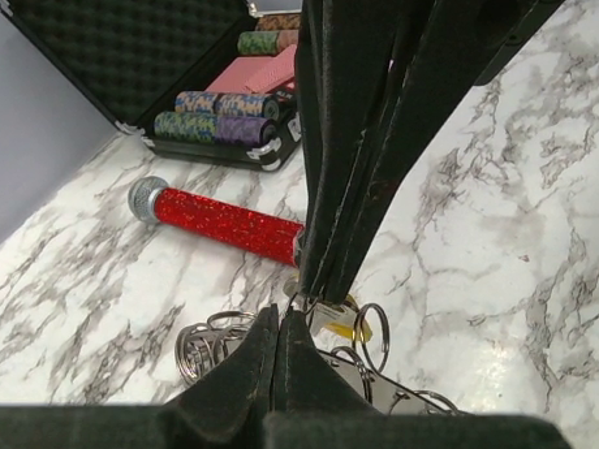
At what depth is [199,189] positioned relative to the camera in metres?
0.60

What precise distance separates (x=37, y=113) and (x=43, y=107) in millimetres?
13

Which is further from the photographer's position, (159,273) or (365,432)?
(159,273)

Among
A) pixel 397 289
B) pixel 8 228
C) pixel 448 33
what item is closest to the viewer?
pixel 448 33

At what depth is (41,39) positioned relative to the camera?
0.61 metres

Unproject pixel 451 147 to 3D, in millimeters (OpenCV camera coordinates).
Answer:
(152, -77, 516)

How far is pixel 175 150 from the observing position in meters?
0.64

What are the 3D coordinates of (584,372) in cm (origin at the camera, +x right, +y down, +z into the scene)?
(18.7, 9.7, 32.5)

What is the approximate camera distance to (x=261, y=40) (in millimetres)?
728

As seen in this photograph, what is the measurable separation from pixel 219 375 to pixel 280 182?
473 mm

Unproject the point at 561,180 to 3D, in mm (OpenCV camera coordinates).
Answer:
(229, -38, 444)

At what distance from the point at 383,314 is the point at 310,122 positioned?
274 millimetres

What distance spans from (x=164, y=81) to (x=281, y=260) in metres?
0.38

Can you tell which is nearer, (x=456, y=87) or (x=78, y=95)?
(x=456, y=87)

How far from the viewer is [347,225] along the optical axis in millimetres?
126

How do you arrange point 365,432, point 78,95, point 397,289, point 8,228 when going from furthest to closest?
point 78,95 → point 8,228 → point 397,289 → point 365,432

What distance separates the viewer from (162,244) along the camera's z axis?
550 millimetres

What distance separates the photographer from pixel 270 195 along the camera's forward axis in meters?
0.55

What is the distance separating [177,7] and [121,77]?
14.1 cm

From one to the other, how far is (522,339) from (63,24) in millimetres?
611

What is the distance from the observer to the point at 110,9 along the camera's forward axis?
0.67 meters

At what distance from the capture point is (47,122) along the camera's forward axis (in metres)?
0.69
